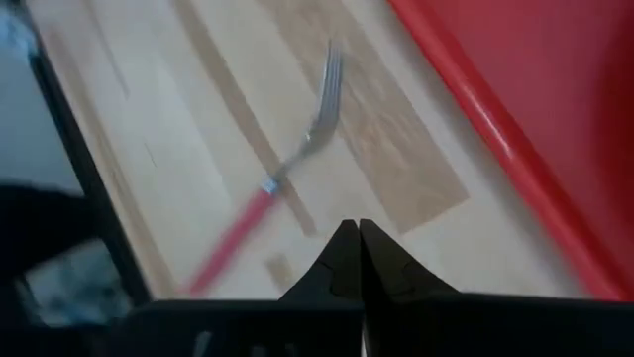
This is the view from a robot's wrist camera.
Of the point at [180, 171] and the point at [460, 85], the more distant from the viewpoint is the point at [180, 171].
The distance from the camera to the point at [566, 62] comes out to 163 millimeters.
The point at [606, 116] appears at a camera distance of 157 millimeters.
